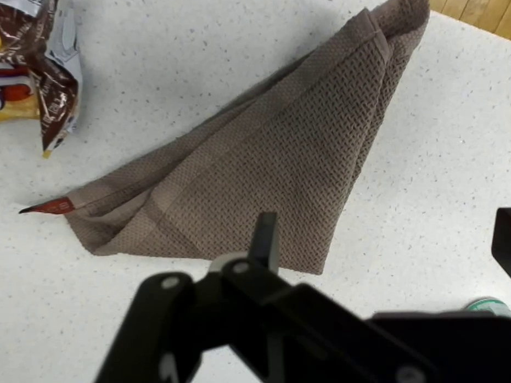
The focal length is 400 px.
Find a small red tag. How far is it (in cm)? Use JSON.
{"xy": [59, 206], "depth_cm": 32.8}
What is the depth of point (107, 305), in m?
0.405
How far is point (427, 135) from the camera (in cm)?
34.5
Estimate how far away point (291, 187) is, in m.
0.335
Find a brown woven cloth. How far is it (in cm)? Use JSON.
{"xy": [271, 157], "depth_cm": 32.9}
